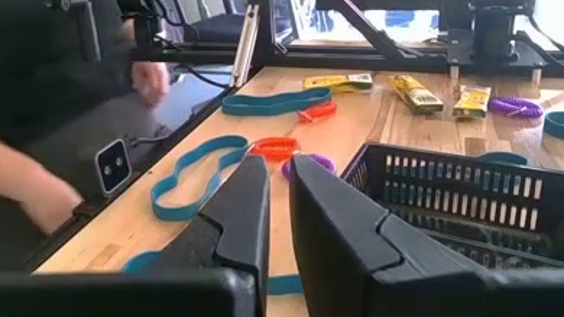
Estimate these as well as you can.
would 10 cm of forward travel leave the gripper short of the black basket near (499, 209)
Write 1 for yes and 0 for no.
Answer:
1
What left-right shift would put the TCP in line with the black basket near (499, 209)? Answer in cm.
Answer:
19.1 cm to the right.
